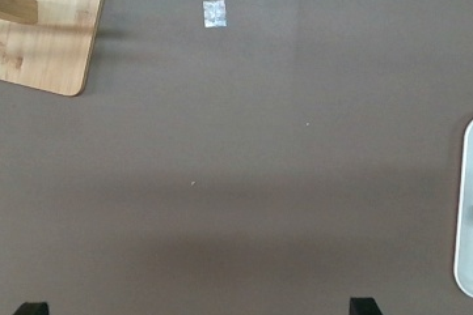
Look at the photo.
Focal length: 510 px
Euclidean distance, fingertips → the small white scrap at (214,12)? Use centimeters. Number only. 44.4
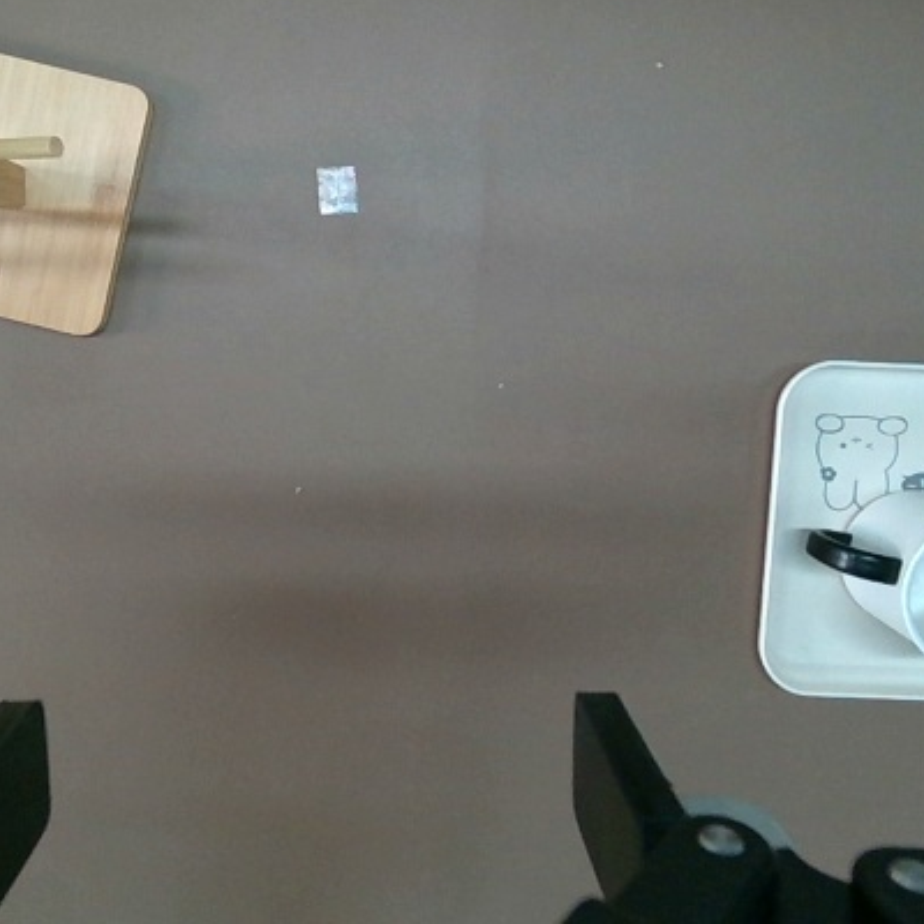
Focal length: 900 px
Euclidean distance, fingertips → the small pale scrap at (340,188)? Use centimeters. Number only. 44.4
